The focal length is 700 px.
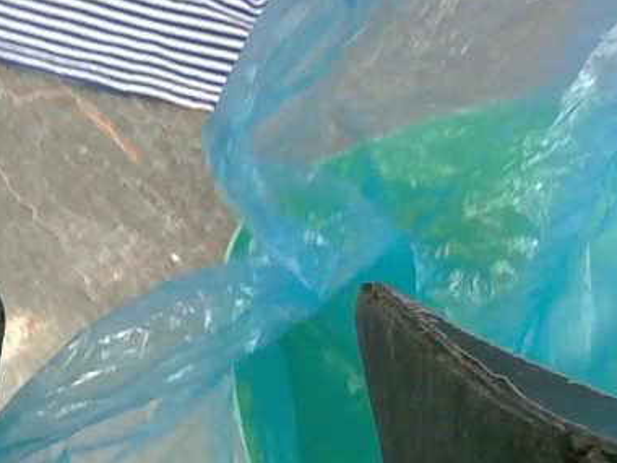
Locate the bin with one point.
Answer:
[310,411]

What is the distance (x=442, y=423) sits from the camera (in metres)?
0.107

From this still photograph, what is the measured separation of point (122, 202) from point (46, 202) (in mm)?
57

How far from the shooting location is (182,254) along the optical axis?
501 mm

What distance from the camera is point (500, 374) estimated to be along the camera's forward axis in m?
0.099

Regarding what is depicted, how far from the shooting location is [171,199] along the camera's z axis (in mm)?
510

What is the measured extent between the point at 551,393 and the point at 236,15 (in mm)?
494

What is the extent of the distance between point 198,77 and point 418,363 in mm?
451

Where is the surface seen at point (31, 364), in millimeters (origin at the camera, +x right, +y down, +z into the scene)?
(-194, 94, 467)

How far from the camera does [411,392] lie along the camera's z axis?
119 mm

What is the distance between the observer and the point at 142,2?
0.534 meters

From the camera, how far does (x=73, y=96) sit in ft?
1.700

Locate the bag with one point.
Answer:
(280, 298)

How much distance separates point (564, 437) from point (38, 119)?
504 mm

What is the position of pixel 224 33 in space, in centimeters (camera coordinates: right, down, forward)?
(-6.6, -15.3, 53.7)

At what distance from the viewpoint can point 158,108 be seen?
52.6 cm
